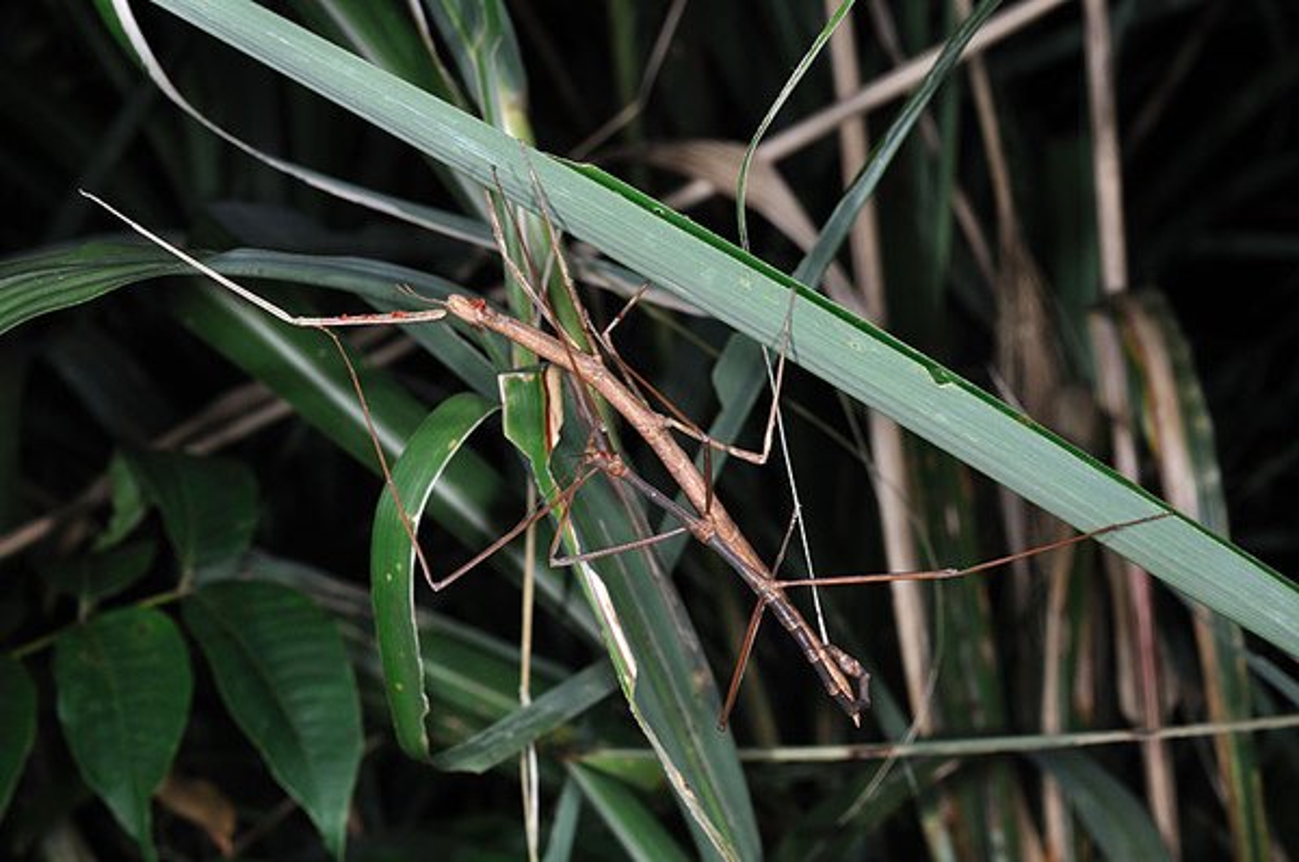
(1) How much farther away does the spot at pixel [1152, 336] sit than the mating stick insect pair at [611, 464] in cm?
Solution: 10.0
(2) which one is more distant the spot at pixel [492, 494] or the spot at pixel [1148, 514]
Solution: spot at pixel [492, 494]
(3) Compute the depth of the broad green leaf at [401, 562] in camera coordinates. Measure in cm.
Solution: 32.1
